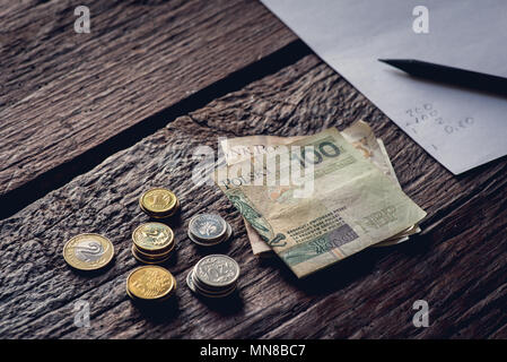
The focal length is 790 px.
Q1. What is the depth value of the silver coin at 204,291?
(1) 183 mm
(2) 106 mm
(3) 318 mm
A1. 3

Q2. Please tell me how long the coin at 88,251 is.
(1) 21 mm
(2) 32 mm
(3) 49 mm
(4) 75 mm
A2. 1

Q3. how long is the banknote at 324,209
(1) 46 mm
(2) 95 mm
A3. 2

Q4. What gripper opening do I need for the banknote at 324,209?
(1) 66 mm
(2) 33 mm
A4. 1

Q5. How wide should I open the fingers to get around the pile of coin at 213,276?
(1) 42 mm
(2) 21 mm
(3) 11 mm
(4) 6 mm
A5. 2

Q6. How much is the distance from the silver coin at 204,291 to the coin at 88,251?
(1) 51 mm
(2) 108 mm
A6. 1

